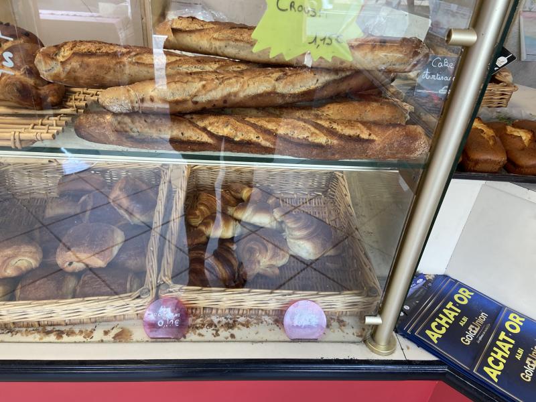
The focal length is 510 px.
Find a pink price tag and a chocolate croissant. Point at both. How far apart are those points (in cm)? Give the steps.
Pink price tag: pixel (166, 319), depth ≈ 78.8 cm
Chocolate croissant: pixel (89, 246), depth ≈ 81.9 cm
Offset in the image plane ≈ 16.9 cm
Depth offset = 81.9 - 78.8 = 3.1 cm
Distance = √(offset in the image plane² + depth offset²) = √(16.9² + 3.1²) = 17.2 cm
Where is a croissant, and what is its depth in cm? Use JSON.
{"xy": [307, 234], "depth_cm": 90.3}
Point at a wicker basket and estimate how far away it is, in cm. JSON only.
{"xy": [293, 277], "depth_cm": 88.5}
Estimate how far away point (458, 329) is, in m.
0.863
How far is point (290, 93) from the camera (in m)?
0.700
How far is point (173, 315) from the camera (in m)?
0.791
